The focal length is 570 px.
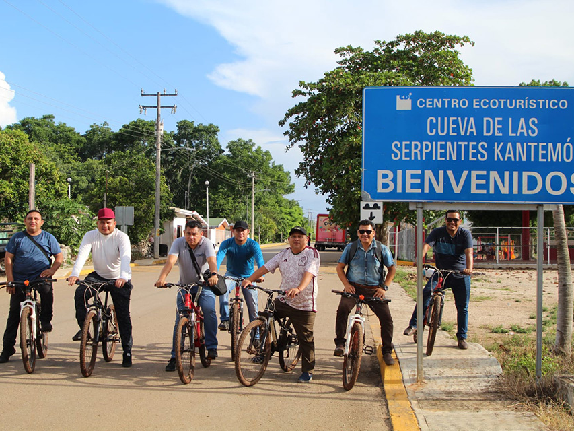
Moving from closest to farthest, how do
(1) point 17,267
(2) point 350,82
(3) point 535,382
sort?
(3) point 535,382 < (1) point 17,267 < (2) point 350,82

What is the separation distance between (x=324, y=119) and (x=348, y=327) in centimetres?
2248

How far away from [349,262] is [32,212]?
3988mm

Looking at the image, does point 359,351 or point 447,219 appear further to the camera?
point 447,219

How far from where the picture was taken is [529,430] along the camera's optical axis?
4.55 meters

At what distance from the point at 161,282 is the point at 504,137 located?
4.09 m

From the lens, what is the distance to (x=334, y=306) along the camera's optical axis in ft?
42.8

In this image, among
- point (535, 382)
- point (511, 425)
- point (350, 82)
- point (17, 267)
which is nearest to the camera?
point (511, 425)

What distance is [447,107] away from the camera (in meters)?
6.18

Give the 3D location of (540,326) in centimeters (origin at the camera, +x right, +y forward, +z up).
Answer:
(255, 573, -112)

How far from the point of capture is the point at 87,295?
6606mm

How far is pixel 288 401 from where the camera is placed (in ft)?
18.3

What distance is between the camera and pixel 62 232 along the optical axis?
951 inches

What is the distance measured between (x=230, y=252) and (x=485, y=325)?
4826mm

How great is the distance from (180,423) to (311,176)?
81.4ft

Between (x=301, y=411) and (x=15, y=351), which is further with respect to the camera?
(x=15, y=351)

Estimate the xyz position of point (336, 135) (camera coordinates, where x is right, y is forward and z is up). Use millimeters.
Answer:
(2392, 27386, 3830)

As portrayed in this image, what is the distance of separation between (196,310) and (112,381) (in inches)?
46.3

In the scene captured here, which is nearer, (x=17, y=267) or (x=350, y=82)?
(x=17, y=267)

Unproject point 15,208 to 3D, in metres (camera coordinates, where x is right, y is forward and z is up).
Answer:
(-11.40, 24.00, 0.30)

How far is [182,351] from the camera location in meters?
6.10

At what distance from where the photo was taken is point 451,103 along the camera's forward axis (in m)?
6.18

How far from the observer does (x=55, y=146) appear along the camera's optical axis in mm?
72803
